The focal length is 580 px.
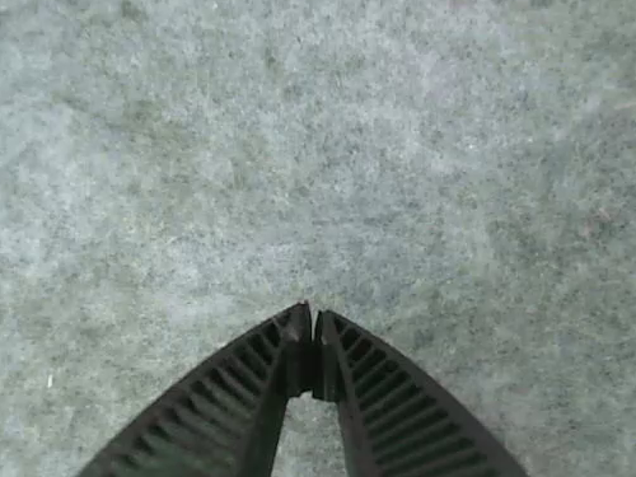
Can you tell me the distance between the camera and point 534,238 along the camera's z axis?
137mm

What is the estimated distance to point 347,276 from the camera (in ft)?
0.454

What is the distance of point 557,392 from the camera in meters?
0.133

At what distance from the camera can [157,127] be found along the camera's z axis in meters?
0.144

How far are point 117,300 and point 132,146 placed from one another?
38 millimetres

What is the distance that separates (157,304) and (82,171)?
0.125ft

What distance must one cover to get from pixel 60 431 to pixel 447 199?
0.350 feet

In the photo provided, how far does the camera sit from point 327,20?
0.473 feet

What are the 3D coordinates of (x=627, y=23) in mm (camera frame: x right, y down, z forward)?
(76, -53, 139)

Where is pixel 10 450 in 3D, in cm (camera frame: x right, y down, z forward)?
(-7.2, 5.0, 14.0)

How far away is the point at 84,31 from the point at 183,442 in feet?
0.353

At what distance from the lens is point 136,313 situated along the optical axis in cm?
14.1

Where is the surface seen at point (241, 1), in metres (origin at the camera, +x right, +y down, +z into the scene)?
(-0.019, -0.060, 0.146)

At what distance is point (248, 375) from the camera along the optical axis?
4.24 inches

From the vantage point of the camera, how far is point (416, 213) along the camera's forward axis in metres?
0.139

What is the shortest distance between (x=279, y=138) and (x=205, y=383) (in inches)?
2.53

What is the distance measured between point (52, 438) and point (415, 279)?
0.093 m

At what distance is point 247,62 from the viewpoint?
5.68 inches
